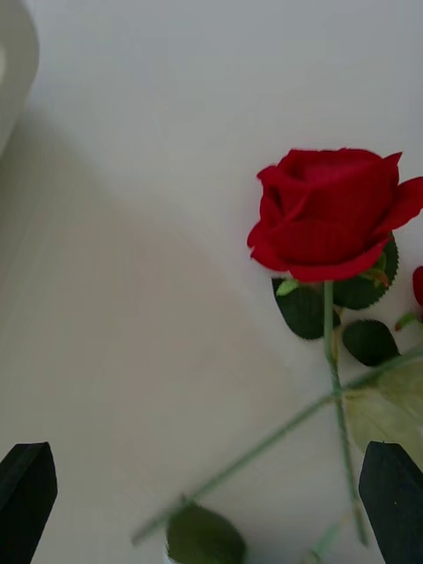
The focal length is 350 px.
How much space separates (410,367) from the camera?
0.853 feet

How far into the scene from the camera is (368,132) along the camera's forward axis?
21.6cm

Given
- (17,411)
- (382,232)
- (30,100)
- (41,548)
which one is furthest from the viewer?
(41,548)

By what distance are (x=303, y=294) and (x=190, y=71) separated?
154 mm

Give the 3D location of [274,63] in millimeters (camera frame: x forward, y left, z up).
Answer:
(199, -38, 127)

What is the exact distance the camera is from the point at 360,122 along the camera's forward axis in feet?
0.70

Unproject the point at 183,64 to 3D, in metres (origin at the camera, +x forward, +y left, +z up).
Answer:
(0.194, 0.015, 0.123)

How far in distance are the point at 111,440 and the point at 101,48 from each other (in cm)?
25.3

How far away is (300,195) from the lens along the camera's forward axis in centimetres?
16.4

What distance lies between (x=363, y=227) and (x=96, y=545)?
0.31m

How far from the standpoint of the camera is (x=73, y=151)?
0.652 ft

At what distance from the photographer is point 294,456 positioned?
0.906 feet

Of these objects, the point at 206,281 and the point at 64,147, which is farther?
the point at 206,281

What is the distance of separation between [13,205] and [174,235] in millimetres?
97

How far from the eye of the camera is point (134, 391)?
24.4 cm

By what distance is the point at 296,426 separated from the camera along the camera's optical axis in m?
0.27

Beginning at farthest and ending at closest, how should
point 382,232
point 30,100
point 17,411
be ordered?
point 17,411
point 30,100
point 382,232

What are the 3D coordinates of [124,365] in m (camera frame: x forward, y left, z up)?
(0.238, 0.058, -0.057)

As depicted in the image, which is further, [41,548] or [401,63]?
[41,548]

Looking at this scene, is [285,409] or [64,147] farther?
[285,409]

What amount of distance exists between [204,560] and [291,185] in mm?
278

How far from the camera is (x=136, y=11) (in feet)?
0.60

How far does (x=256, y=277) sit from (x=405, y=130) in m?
0.13
